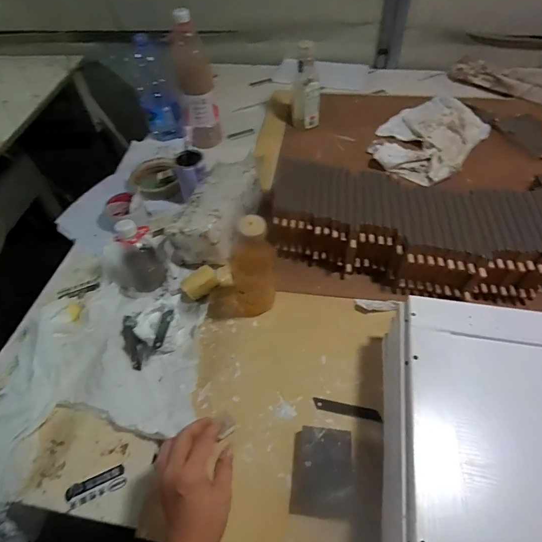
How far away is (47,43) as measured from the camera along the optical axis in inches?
57.31

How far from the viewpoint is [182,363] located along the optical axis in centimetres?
62.3

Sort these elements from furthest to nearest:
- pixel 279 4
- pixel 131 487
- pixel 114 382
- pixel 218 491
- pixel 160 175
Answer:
pixel 279 4 → pixel 160 175 → pixel 114 382 → pixel 131 487 → pixel 218 491

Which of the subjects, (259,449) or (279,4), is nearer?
(259,449)

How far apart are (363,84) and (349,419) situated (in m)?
1.103

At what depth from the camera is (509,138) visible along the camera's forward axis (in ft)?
3.312

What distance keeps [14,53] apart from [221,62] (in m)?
0.829

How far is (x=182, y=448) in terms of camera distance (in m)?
0.413

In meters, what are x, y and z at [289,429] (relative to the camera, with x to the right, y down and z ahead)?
(0.027, 0.233, 0.541)

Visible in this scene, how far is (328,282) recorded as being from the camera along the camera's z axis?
737mm

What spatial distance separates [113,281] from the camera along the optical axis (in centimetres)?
75.4

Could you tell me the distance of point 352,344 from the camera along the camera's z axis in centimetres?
61.9

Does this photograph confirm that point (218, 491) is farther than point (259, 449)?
No

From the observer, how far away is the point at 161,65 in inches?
37.83

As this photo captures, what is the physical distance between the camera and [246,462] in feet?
1.676

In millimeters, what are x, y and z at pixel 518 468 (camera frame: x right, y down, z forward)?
(318, 254, 473)

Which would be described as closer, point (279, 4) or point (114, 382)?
point (114, 382)

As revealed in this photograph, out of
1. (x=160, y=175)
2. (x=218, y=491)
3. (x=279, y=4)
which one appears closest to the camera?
(x=218, y=491)

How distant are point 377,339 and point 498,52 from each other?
1.197 meters

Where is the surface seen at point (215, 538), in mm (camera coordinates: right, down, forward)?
(-56, 273, 373)

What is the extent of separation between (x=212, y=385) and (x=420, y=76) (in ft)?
3.874

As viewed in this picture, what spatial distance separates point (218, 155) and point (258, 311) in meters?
0.467

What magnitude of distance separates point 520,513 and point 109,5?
5.511 ft
